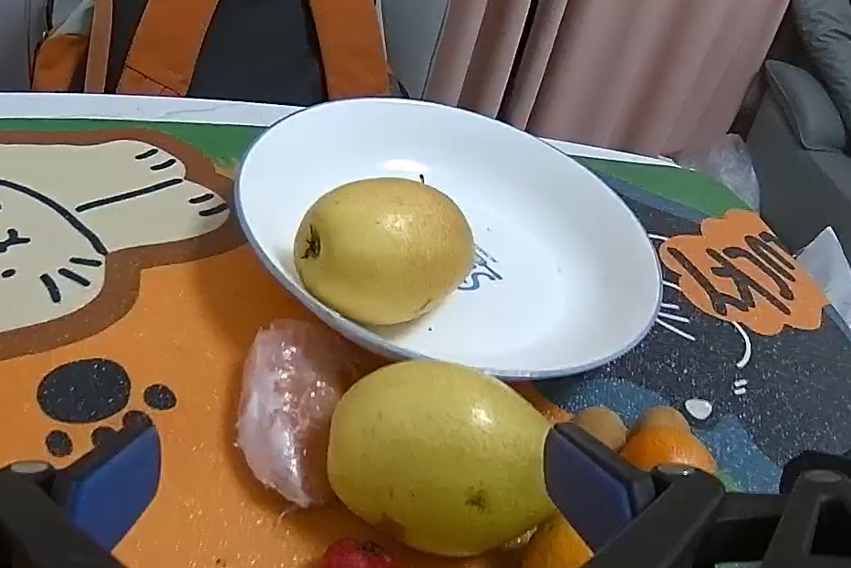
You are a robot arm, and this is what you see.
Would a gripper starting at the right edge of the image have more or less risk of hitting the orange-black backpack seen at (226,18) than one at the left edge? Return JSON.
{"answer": "less"}
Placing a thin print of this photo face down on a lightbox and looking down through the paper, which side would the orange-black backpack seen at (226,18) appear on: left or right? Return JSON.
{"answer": "right"}
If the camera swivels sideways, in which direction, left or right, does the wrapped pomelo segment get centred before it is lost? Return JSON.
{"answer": "left"}
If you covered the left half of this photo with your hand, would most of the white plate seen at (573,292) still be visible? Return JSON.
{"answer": "yes"}
